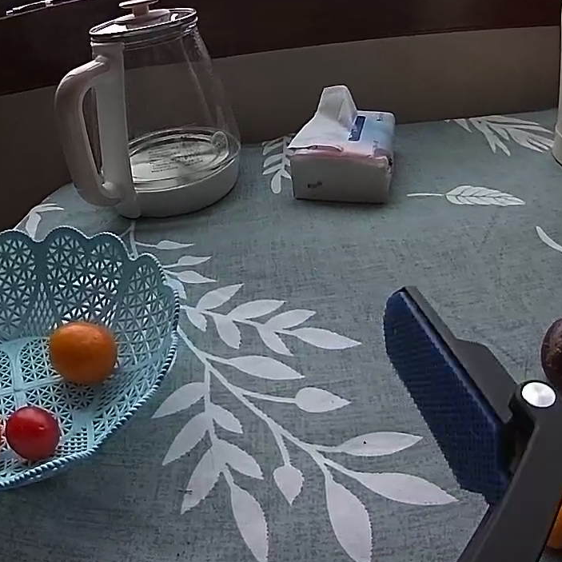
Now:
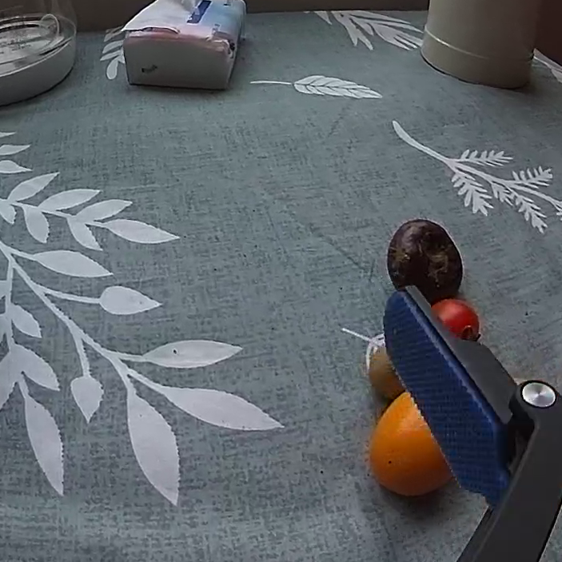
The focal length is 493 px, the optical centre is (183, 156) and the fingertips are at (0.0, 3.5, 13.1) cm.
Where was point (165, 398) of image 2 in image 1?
[358, 482]
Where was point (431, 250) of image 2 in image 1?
out of view
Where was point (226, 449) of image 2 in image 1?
[411, 522]
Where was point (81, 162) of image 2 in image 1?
[264, 274]
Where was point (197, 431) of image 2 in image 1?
[386, 508]
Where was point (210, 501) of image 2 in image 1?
out of view
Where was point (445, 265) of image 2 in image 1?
out of view
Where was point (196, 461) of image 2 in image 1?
[385, 533]
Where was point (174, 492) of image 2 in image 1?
[367, 559]
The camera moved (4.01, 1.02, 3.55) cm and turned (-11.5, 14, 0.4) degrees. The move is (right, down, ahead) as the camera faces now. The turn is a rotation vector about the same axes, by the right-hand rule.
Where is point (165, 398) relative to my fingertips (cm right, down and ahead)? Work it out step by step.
In image 1: (358, 482)
Lens distortion: too large to triangulate
Depth by eye ~ 18.6 cm
Right of the camera ~ -0.8 cm
Down from the camera ~ 10.0 cm
From the fingertips = (right, down, depth) - fingertips = (-0.8, 10.0, 18.6) - (0.0, 3.5, 13.1) = (-0.8, 6.5, 5.5) cm
Between the fingers? no
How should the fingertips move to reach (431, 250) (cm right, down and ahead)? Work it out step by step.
In image 1: out of view, so can't triangulate
Depth by eye ~ 21.3 cm
Right of the camera ~ 11.9 cm
Down from the camera ~ 4.5 cm
From the fingertips = (right, down, depth) - fingertips = (11.9, 4.5, 21.3) - (0.0, 3.5, 13.1) = (11.9, 1.0, 8.2) cm
Between the fingers? no
